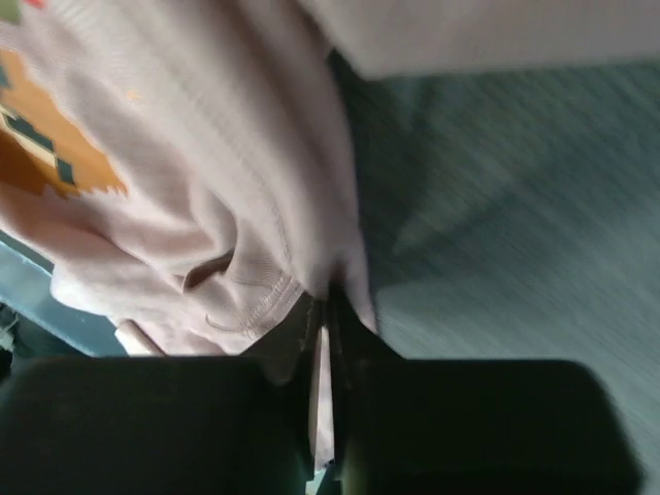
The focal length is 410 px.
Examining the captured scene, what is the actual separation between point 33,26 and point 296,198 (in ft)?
0.273

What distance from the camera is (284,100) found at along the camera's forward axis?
0.088m

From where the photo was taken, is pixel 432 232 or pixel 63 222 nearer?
pixel 432 232

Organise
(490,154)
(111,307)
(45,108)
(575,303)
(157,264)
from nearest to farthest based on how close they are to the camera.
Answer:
1. (490,154)
2. (575,303)
3. (45,108)
4. (157,264)
5. (111,307)

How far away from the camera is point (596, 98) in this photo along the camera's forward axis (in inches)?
2.61

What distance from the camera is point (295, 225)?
0.107m

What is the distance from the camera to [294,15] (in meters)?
0.077

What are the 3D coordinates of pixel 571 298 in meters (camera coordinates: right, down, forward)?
(0.062, 0.013, 0.103)

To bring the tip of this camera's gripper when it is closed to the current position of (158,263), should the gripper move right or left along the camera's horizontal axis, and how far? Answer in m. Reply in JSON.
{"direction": "left", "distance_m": 0.064}

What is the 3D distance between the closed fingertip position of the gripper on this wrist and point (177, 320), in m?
0.091

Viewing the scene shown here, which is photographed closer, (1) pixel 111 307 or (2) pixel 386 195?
(2) pixel 386 195

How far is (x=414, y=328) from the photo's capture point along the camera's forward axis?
15.0cm

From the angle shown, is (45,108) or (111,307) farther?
(111,307)

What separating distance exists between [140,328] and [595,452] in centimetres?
25.1

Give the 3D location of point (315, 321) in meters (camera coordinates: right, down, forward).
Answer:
(-0.005, 0.021, 0.115)

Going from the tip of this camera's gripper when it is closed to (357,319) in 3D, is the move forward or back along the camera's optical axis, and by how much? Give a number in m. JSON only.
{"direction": "back", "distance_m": 0.043}

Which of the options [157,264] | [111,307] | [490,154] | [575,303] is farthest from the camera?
[111,307]

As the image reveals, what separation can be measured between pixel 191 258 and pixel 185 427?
4.76 inches

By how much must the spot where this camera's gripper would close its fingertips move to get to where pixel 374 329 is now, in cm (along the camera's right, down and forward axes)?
(2.0, 1.5, 1.0)

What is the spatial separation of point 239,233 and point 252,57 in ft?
0.194

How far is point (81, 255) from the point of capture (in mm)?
164

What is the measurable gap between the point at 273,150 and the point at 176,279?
9.5 cm

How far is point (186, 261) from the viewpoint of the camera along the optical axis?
5.86 inches

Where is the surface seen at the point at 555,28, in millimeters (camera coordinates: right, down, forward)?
(34, -34, 62)

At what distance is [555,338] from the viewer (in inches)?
4.63

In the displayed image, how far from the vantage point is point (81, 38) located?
0.324ft

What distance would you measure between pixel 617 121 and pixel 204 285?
0.139 metres
